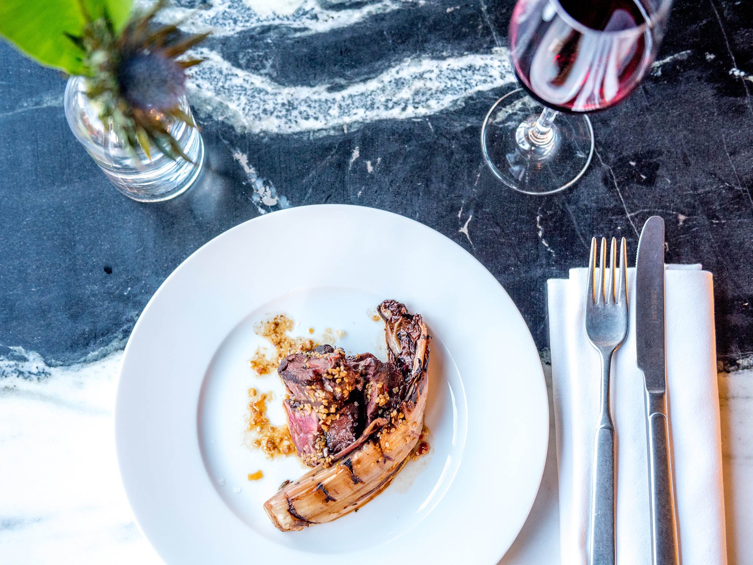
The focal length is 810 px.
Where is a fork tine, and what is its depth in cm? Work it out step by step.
Location: (602, 272)
Opposite edges: (602, 303), (603, 237)
Size in the image = √((603 − 602)² + (303 − 237)²) = 66 px
Real size ≈ 4.0 cm
Distance = focal length × real size ÷ size in the image = 810 × 4.0 ÷ 66 = 49.1 cm
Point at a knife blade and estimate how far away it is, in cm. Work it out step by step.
Location: (650, 304)
Opposite edges: (650, 217), (650, 390)
Size in the image = 390 − 217 = 173 px
Real size ≈ 10.6 cm
Distance = focal length × real size ÷ size in the image = 810 × 10.6 ÷ 173 = 49.6 cm
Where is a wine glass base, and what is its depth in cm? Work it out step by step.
Location: (532, 151)
Opposite edges: (482, 126), (587, 166)
Size in the image = √((587 − 482)² + (166 − 126)²) = 112 px
Real size ≈ 7.6 cm
Distance = focal length × real size ÷ size in the image = 810 × 7.6 ÷ 112 = 55.0 cm
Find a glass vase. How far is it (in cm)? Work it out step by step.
Location: (123, 160)
Opposite edges: (63, 103), (191, 183)
Size in the image = √((191 − 63)² + (183 − 103)²) = 151 px
Real size ≈ 9.4 cm
Distance = focal length × real size ÷ size in the image = 810 × 9.4 ÷ 151 = 50.4 cm
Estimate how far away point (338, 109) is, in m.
0.550
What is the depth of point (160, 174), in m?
0.520
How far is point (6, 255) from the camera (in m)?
0.538
